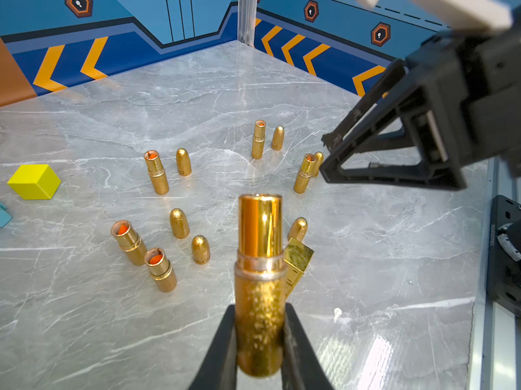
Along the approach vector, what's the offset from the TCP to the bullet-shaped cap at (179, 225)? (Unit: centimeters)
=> 14.1
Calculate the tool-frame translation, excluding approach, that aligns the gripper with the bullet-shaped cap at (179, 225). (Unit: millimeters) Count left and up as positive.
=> [91, -56]
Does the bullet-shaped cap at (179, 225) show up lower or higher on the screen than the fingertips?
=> higher
